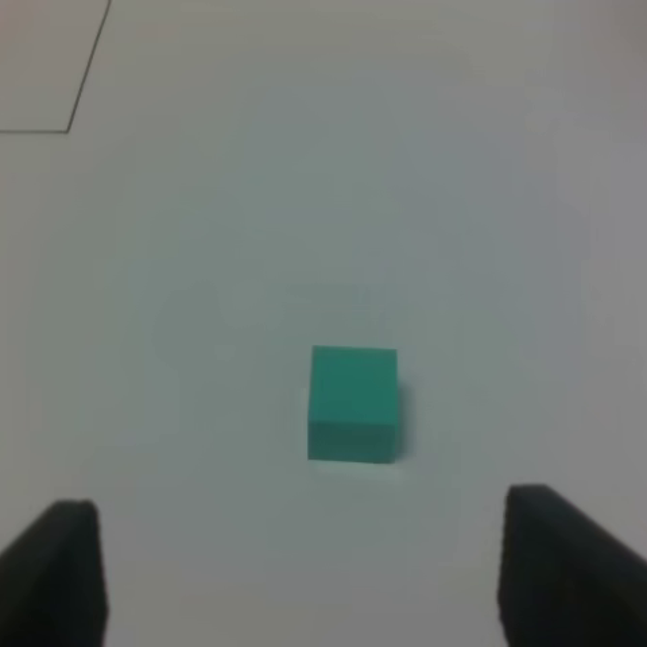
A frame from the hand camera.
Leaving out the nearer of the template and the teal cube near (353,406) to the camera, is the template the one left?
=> Yes.
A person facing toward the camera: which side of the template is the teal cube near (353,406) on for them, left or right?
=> Left.
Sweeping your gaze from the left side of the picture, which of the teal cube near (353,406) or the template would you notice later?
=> The teal cube.
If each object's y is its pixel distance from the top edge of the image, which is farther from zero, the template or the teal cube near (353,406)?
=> The teal cube.
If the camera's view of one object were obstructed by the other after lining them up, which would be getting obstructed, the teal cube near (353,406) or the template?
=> The template.
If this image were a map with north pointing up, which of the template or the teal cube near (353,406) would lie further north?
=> The template.
